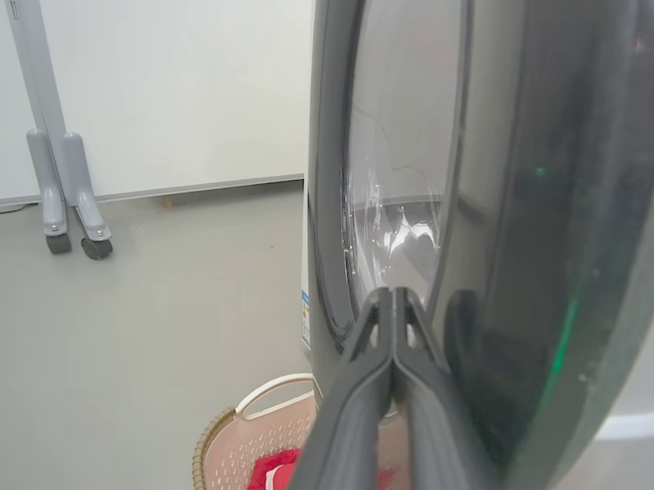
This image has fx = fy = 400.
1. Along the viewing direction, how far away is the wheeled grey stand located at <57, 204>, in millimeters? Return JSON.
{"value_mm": 912}
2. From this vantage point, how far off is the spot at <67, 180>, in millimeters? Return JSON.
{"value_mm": 901}
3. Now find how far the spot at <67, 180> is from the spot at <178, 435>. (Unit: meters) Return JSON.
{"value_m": 0.618}
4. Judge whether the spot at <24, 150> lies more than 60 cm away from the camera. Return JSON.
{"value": true}
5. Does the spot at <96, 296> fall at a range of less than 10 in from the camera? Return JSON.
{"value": false}
